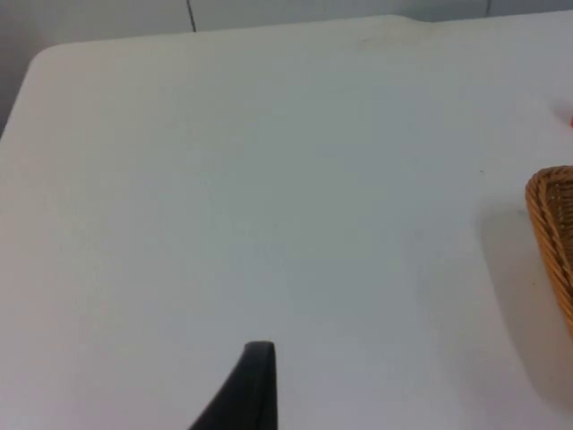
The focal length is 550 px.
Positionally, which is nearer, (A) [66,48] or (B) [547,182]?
(B) [547,182]

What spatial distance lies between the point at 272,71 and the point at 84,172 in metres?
0.265

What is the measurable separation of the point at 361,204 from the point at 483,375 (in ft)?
0.645

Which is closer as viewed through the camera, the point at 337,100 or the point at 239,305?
the point at 239,305

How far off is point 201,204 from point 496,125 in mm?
331

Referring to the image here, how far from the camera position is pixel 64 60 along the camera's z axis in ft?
2.444

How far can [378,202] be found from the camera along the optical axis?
541mm

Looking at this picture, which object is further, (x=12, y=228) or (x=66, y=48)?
(x=66, y=48)

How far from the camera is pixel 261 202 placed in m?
0.550

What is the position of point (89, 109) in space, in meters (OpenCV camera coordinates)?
(-0.243, -0.139, 0.668)

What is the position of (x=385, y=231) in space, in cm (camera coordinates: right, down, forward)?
(9.0, 0.6, 51.7)

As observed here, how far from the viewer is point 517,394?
40.8cm

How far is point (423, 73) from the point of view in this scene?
67.8 cm

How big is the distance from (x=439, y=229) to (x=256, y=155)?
0.210 meters

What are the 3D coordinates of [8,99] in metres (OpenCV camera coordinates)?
(-0.437, -0.194, 0.861)

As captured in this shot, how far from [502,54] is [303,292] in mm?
434

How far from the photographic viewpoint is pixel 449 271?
483 mm

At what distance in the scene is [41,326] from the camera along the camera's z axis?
0.469 m

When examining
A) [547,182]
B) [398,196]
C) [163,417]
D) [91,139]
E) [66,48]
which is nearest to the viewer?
[163,417]

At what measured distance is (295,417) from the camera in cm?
40.6

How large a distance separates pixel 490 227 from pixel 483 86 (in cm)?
22.4

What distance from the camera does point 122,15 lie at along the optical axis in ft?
2.525

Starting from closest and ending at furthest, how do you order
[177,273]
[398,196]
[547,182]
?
[547,182]
[177,273]
[398,196]
